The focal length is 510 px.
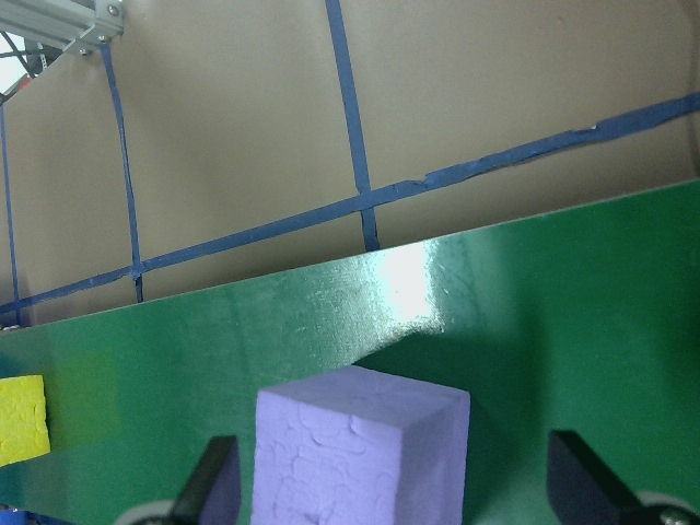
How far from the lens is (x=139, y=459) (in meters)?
0.331

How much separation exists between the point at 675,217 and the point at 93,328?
0.354 m

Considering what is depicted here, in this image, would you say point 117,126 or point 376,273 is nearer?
point 376,273

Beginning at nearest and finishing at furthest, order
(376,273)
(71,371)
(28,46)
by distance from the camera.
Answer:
(376,273) < (71,371) < (28,46)

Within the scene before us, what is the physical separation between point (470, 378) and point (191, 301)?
17.2 centimetres

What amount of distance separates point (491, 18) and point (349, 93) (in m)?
0.093

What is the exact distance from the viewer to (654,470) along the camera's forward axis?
16.7 centimetres

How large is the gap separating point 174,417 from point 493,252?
223 millimetres

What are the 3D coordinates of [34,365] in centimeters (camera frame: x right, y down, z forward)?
(-26.0, 8.5, 41.0)

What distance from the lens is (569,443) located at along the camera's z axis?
13.5cm

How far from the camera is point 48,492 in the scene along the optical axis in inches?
15.79

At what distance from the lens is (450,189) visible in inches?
10.89

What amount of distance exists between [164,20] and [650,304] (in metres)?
0.414

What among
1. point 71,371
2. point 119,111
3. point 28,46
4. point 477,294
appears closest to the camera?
point 477,294

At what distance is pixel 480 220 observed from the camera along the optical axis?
26.7 cm

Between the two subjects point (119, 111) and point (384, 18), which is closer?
point (384, 18)

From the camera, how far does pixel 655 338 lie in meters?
0.166

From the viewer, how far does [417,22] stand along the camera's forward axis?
285mm

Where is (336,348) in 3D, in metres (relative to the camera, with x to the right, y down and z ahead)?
(-0.009, 0.041, 0.239)

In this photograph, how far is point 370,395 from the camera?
0.180m

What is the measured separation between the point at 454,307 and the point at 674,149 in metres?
0.119

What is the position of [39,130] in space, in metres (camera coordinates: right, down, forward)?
(-0.339, -0.141, 0.543)

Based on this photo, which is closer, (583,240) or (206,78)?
(583,240)
